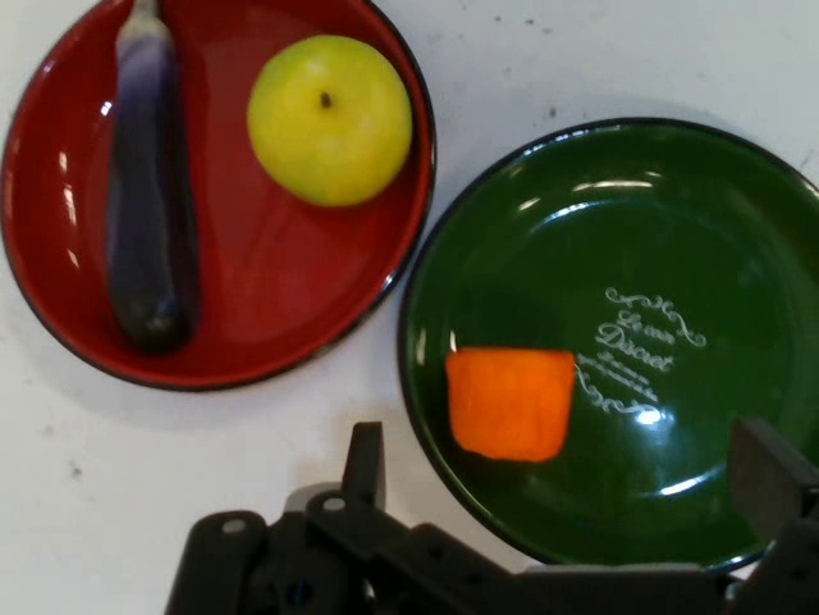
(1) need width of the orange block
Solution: approximately 5.6 centimeters
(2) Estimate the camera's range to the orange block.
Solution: approximately 34.6 centimeters
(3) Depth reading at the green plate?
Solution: approximately 40.1 centimeters
